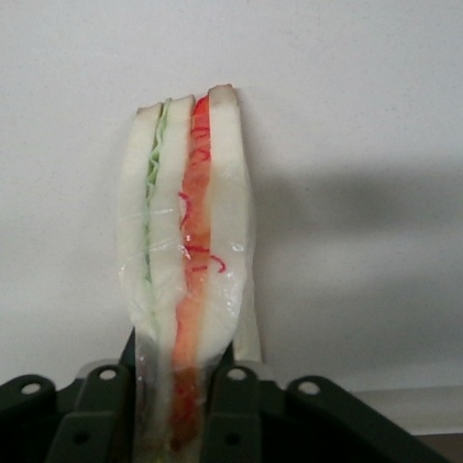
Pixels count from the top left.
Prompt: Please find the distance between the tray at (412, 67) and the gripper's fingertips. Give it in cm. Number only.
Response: 15.1

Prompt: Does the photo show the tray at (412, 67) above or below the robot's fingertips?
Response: above

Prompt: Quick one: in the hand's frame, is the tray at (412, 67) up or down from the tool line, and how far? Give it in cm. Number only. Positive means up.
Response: 10.7

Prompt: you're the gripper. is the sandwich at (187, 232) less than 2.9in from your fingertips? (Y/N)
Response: Y

